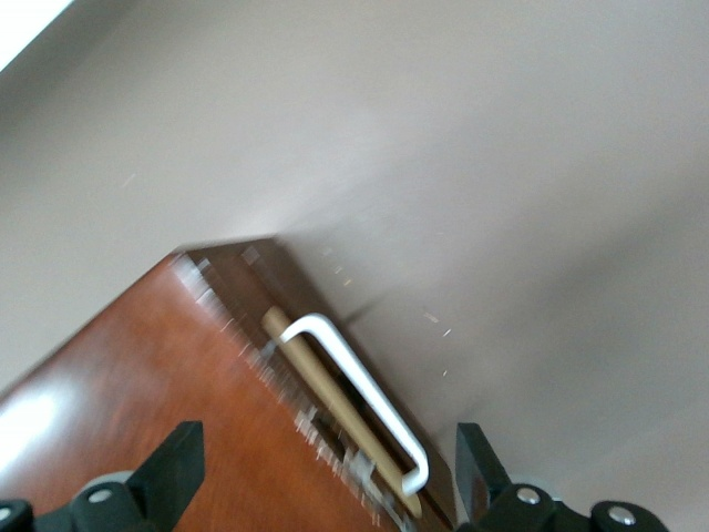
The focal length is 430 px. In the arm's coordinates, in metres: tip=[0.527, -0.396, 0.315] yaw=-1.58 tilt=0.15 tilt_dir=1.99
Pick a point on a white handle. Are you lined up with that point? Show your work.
White handle: pixel (314, 324)
Spot straight below the gripper: (387, 282)
Offset right in the image: about -0.047 m
Offset up in the image: about -0.004 m
Image right, in the arm's axes = (cos(yaw), sin(yaw)) = (cos(-1.58), sin(-1.58)) = (-0.009, -1.000)
Image up, in the arm's axes = (-sin(yaw), cos(yaw)) = (1.000, -0.009)
Move = offset right * image right + offset up * image up = -0.047 * (-0.009, -1.000) + (-0.004) * (1.000, -0.009) = (-0.004, 0.047) m
Goal = tip + move = (0.527, -0.396) + (-0.004, 0.047) = (0.523, -0.349) m
Length of the move = sqrt((-0.004)^2 + 0.047^2) = 0.047 m
Lined up (within 0.02 m)? 0.047 >= 0.02, so no
